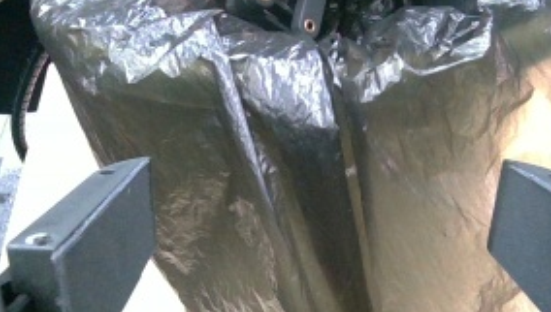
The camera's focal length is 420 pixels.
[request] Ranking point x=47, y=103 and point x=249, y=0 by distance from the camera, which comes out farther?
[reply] When point x=47, y=103 and point x=249, y=0 are compared by camera distance, the farther is point x=47, y=103.
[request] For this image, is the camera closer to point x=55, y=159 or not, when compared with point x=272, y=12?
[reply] No
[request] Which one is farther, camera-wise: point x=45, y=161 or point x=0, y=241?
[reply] Of the pair point x=45, y=161 and point x=0, y=241, the one farther out is point x=0, y=241.
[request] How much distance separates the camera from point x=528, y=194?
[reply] The distance from the camera to point x=528, y=194 is 8.2 centimetres.
